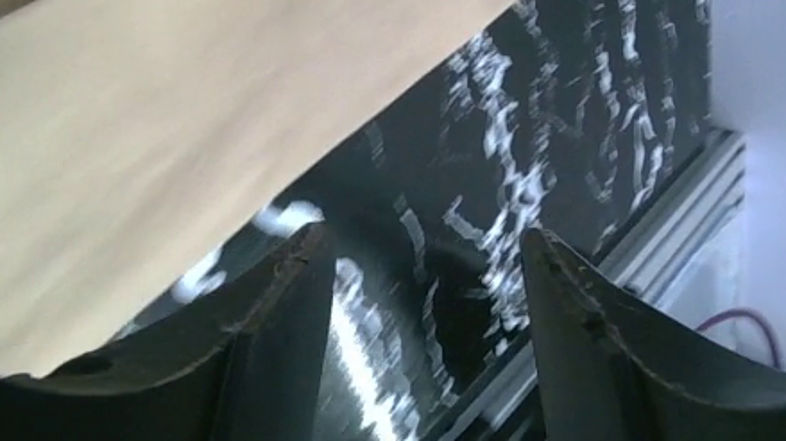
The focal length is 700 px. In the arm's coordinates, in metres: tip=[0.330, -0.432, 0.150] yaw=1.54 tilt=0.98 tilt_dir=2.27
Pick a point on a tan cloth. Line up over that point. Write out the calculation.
Tan cloth: pixel (63, 149)
Going straight down, the gripper lands at: (141, 135)
Gap right in the picture ≈ -0.024 m
Gap up in the picture ≈ -0.001 m
Picture right, in the arm's axes = (cos(yaw), sin(yaw)) = (cos(1.54), sin(1.54)) = (0.031, 1.000)
Picture up, in the arm's axes = (-sin(yaw), cos(yaw)) = (-1.000, 0.031)
Move = gap right · picture right + gap up · picture up = -0.024 · (0.031, 1.000) + (-0.001) · (-1.000, 0.031) = (0.000, -0.024) m
New position = tip + move = (0.330, -0.432) + (0.000, -0.024) = (0.330, -0.456) m
Distance to move = √(0.000² + (-0.024)²) = 0.024 m
Lined up before the move (within 0.02 m)? 0.024 ≥ 0.02, so no
